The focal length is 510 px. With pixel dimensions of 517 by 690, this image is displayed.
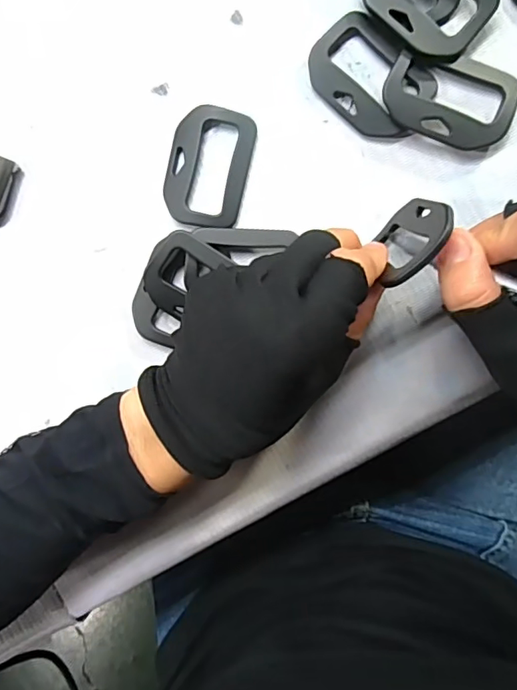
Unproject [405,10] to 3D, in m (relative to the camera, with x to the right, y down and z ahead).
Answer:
(0.070, -0.158, 0.236)

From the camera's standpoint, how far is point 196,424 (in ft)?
0.713

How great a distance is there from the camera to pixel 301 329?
0.183m

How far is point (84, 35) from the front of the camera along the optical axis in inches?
10.16

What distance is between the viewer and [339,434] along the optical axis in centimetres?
28.1

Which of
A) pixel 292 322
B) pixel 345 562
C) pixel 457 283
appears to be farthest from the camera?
pixel 345 562

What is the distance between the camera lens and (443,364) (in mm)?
274

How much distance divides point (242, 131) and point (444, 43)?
102 millimetres

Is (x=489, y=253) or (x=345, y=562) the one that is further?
(x=345, y=562)

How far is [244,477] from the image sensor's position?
0.945 ft

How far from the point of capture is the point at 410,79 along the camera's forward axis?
9.72 inches

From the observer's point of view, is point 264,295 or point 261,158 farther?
point 261,158

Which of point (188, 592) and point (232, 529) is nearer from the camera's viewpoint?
point (232, 529)

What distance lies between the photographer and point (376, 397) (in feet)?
0.905

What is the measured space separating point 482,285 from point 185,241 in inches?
5.36

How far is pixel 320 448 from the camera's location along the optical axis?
0.929ft

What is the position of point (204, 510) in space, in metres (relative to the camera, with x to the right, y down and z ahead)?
(-0.031, 0.091, 0.292)

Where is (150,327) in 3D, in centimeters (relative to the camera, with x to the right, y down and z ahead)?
(-5.8, -1.0, 27.2)

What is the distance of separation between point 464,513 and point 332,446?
19.9 centimetres

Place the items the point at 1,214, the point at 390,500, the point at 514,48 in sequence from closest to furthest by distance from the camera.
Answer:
the point at 514,48 < the point at 1,214 < the point at 390,500

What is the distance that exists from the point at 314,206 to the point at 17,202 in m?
0.164

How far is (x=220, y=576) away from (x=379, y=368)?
22.8 centimetres

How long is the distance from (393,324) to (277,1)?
0.576 feet
